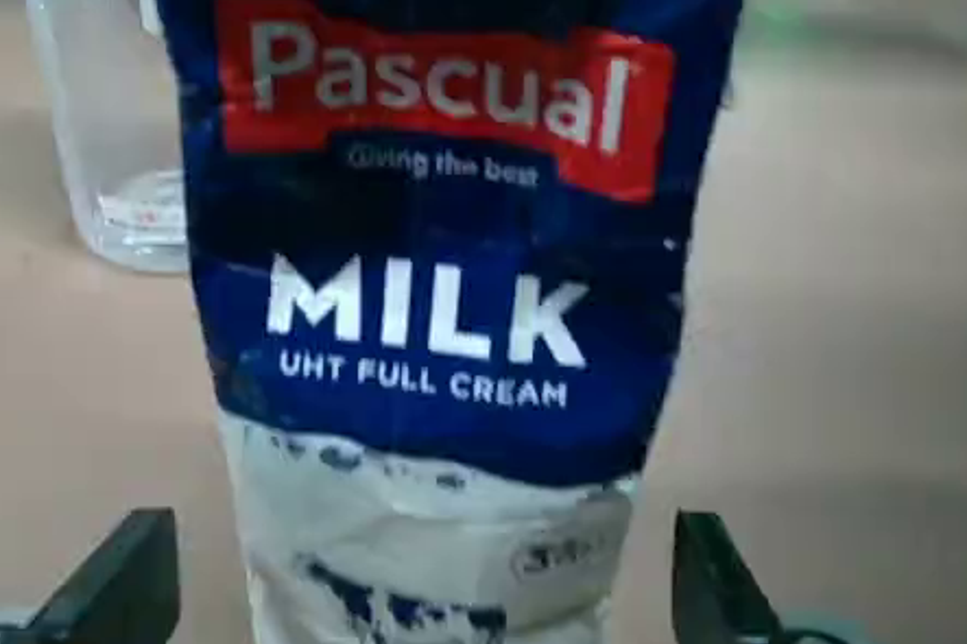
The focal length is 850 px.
Question: left/right + up/down from the gripper axis to the carton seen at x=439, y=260
Answer: Roughly 0.4 cm to the right and 5.4 cm up.

